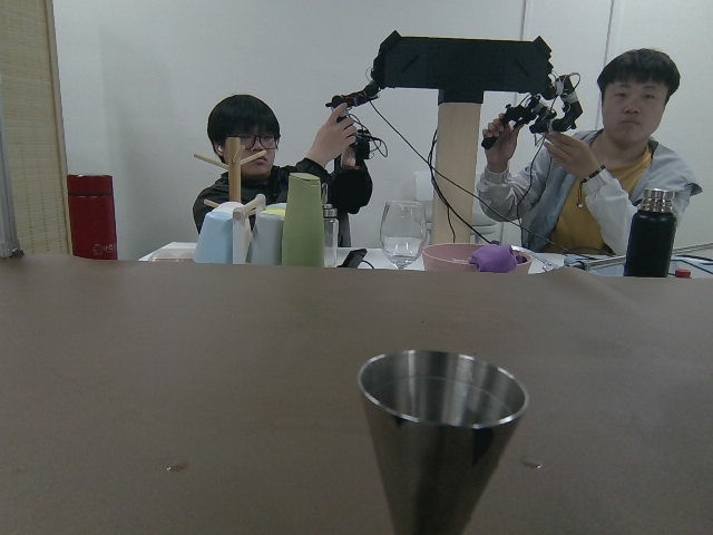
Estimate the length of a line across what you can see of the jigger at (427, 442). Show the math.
Actual span ≈ 3.7 cm
Opposite edges: (372, 442), (509, 442)
Span in the image = 509 − 372 = 137 px
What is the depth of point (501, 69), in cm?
127.3
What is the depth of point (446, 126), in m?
1.311
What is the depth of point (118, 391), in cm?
37.8
